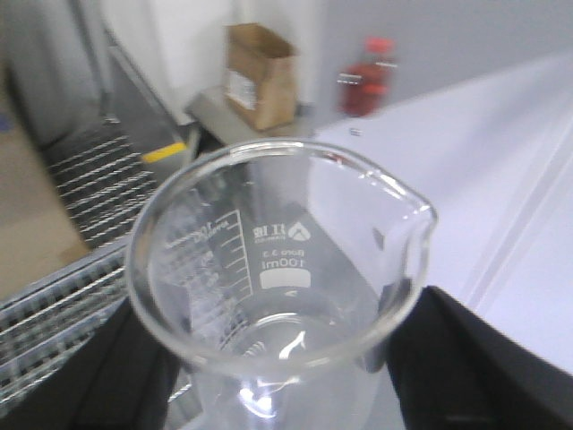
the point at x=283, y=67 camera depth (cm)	114.7
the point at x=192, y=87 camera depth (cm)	155.6
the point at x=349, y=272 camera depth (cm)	12.5
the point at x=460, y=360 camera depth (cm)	8.3
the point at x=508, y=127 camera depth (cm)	66.9
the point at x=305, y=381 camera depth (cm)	9.0
